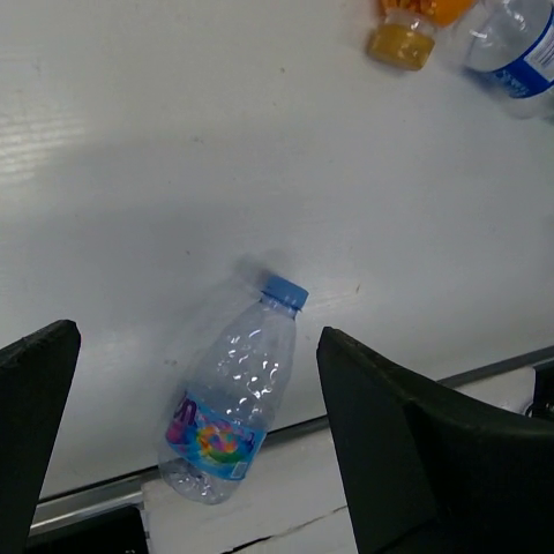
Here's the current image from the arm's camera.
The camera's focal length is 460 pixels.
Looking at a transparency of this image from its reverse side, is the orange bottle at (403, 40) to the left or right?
left
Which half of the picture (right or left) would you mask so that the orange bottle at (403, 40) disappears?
right
